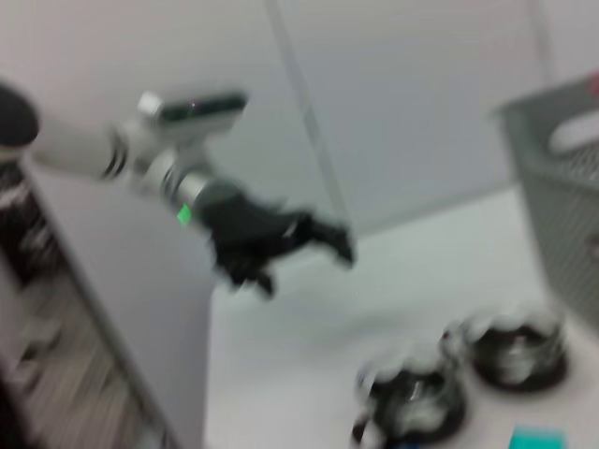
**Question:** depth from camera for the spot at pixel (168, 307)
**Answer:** Around 94 cm

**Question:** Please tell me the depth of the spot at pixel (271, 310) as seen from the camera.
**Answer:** Around 70 cm

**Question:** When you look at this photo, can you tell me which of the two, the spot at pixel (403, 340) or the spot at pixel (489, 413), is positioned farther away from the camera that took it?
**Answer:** The spot at pixel (403, 340)

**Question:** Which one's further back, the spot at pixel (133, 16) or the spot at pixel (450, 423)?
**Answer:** The spot at pixel (133, 16)

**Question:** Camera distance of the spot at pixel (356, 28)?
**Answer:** Around 83 cm

